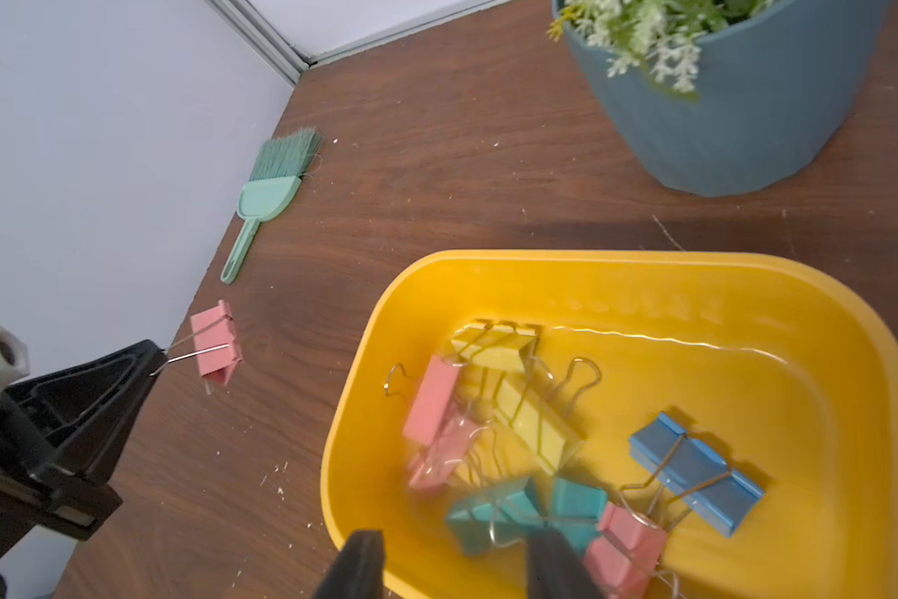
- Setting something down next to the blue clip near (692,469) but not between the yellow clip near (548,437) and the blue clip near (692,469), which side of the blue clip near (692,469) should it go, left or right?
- right
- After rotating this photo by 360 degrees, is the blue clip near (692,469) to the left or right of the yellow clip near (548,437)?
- right
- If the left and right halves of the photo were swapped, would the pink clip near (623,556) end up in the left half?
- yes
